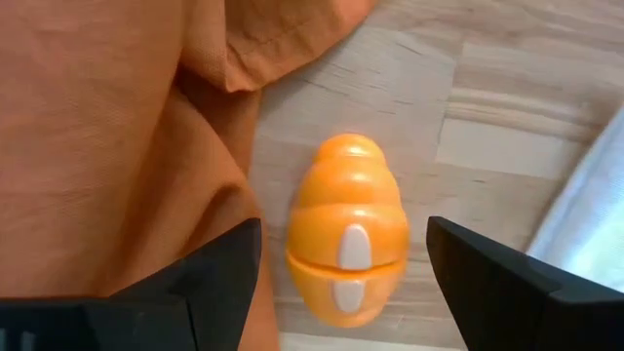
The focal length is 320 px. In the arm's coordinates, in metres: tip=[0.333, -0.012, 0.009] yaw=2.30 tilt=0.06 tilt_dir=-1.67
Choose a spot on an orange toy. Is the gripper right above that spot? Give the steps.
Orange toy: pixel (347, 245)
Spot straight below the gripper: (349, 229)
Error right in the image ≈ -0.001 m
Error up in the image ≈ 0.001 m
Image right, in the arm's axes = (cos(yaw), sin(yaw)) = (cos(2.30), sin(2.30)) = (-0.666, 0.746)
Image up, in the arm's axes = (-sin(yaw), cos(yaw)) = (-0.746, -0.666)
Move = error right × image right + error up × image up = -0.001 × (-0.666, 0.746) + 0.001 × (-0.746, -0.666) = (0.000, -0.001) m
Target = tip + move = (0.333, -0.012) + (0.000, -0.001) = (0.333, -0.013) m
Distance to move = √(0.000² + (-0.001)²) = 0.001 m
Lined up (within 0.02 m)? 0.001 < 0.02, so yes
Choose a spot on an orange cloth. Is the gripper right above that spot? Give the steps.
Orange cloth: pixel (135, 76)
Spot straight below the gripper: (349, 229)
Error right in the image ≈ -0.047 m
Error up in the image ≈ 0.050 m
Image right, in the arm's axes = (cos(yaw), sin(yaw)) = (cos(2.30), sin(2.30)) = (-0.666, 0.746)
Image up, in the arm's axes = (-sin(yaw), cos(yaw)) = (-0.746, -0.666)
Move = error right × image right + error up × image up = -0.047 × (-0.666, 0.746) + 0.050 × (-0.746, -0.666) = (-0.006, -0.068) m
Target = tip + move = (0.333, -0.012) + (-0.006, -0.068) = (0.327, -0.080) m
Distance to move = √((-0.006)² + (-0.068)²) = 0.068 m
Lined up (within 0.02 m)? 0.068 ≥ 0.02, so no
